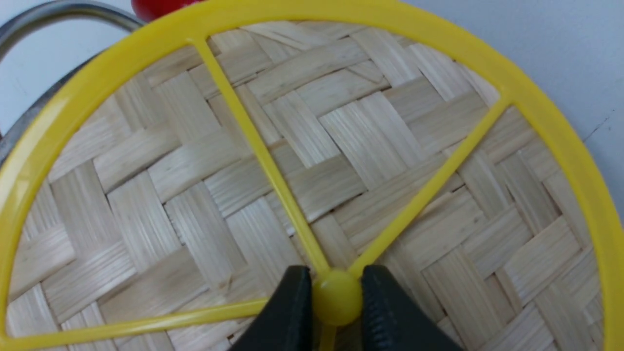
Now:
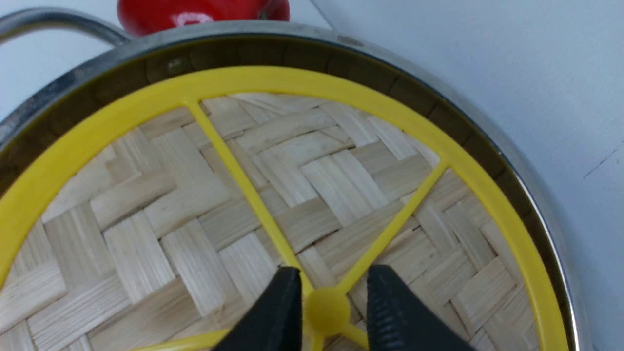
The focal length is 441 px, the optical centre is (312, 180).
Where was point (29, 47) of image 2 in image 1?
[53, 35]
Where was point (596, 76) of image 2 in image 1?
[588, 49]
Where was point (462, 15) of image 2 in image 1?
out of view
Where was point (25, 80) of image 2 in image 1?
[51, 67]
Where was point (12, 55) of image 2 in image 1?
[38, 43]
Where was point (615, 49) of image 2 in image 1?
[605, 22]
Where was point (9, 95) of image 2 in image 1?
[36, 81]
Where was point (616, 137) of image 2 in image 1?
[608, 107]
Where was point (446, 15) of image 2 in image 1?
out of view
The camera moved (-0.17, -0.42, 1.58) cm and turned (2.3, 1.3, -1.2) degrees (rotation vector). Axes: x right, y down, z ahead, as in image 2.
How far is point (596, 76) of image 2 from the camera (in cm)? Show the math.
In image 1: (588, 49)
Lens distortion: small
Without the rotation = (588, 49) rotated by (-2.3, -1.3, 1.2) degrees = (574, 75)
Shift in x = 574 - 596 = -22 px
Pixels from centre = 574 - 312 = 262 px
Depth = (focal length * move right - pixels from centre * move ahead) / shift = (441 * (-0.17) - 262 * 1.58) / (-22) = (-74.97 - 413.96) / (-22) = -488.93 / (-22) = 22.2 cm
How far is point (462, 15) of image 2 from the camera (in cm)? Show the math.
In image 1: out of view, so can't triangulate
Depth by eye: about 26.1 cm
